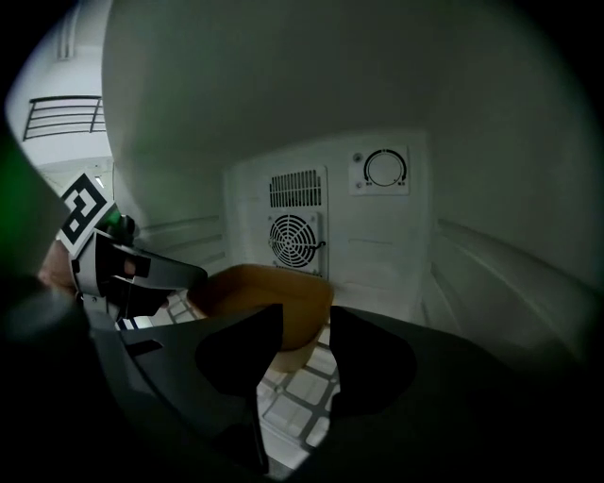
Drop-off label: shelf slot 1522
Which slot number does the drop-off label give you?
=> Slot 1522
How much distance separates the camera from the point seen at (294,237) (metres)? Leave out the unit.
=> 0.197
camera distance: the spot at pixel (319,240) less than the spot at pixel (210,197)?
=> yes
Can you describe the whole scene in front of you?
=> I'm looking into a pale, dim compartment like the inside of a small fridge, with a round vent and a control knob on its back wall. A brownish-yellow container sits on a wire rack beyond my dark gripper fingers. At the left, another gripper-like device with a black-and-white square marker is near the container, and a railing shows in the bright area outside.
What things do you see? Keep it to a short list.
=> Container, wire rack, vents, knob, marker, railing, gripper fingers
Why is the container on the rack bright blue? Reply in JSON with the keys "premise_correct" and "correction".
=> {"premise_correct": false, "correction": "The container is brownish-yellow, not blue."}
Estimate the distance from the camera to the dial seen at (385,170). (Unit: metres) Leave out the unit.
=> 0.134
